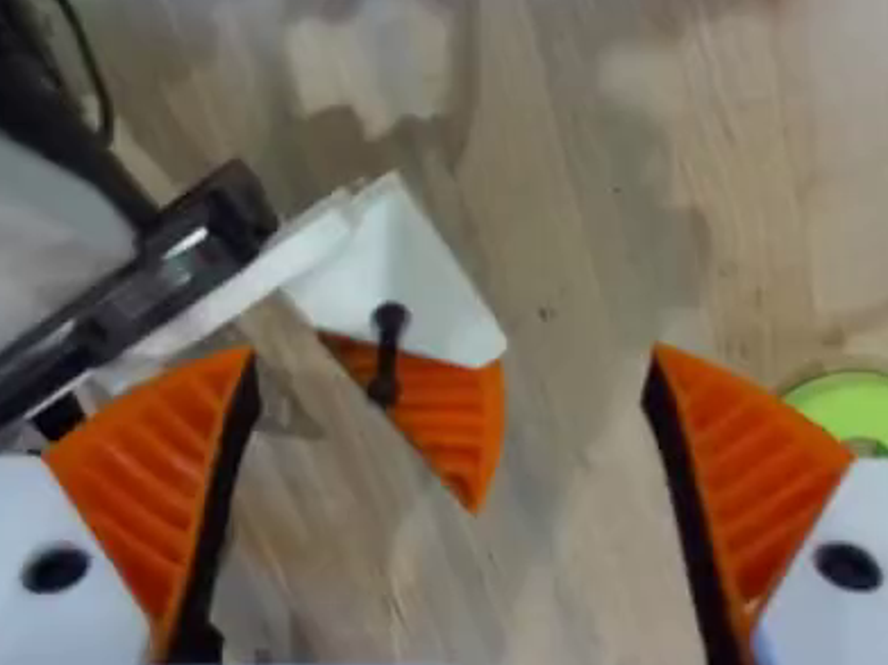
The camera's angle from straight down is 23 deg.
